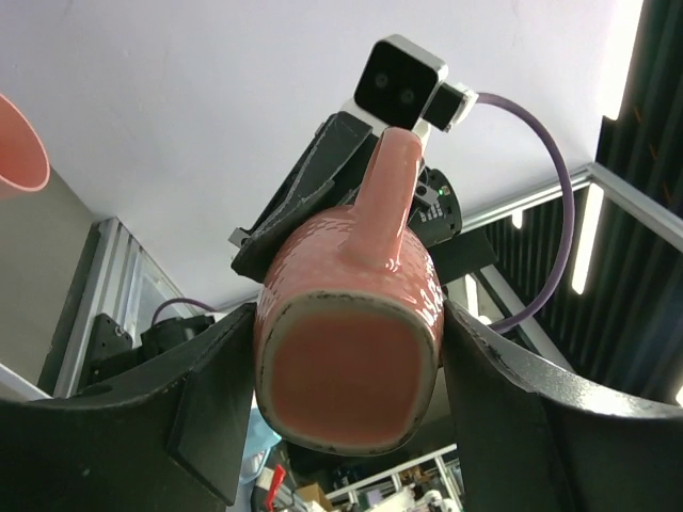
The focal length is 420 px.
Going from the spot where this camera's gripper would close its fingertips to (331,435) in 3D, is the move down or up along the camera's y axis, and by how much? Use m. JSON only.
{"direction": "down", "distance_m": 0.028}

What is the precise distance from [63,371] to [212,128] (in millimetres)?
393

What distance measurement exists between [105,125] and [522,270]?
4249 mm

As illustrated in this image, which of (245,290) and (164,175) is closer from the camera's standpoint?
(164,175)

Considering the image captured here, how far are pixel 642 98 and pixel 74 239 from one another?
8.847ft

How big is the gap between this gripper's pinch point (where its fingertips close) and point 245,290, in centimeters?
78.2

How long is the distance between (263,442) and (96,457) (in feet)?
1.582

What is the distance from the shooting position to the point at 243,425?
0.124 meters

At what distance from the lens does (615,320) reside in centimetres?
318.8

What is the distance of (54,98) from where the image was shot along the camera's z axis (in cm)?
55.8

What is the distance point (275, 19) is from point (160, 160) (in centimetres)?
27.7

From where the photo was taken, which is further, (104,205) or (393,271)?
(104,205)

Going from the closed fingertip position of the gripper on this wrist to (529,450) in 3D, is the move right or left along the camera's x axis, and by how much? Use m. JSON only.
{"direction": "right", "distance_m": 0.030}

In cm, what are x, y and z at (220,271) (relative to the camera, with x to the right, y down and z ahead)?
(-25.5, 3.0, 84.0)

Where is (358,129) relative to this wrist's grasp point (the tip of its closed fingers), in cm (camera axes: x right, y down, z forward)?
(0.5, -8.7, 7.3)

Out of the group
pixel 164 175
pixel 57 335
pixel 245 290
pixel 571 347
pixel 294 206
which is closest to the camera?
pixel 294 206

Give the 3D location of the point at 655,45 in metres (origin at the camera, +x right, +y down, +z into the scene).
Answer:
(1.529, -1.047, 2.044)

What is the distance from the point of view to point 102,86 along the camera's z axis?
0.566 m

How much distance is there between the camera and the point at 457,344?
118 millimetres

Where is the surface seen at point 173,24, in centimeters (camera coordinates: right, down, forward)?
(-22.9, -30.7, 54.4)

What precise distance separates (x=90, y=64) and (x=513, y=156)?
2.436ft

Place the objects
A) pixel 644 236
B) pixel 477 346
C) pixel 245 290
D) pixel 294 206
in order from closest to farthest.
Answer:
pixel 477 346
pixel 294 206
pixel 245 290
pixel 644 236

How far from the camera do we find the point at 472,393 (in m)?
0.105

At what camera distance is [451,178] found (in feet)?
2.756

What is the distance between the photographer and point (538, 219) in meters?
3.767

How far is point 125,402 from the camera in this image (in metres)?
0.062

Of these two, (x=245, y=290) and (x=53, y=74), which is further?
(x=245, y=290)
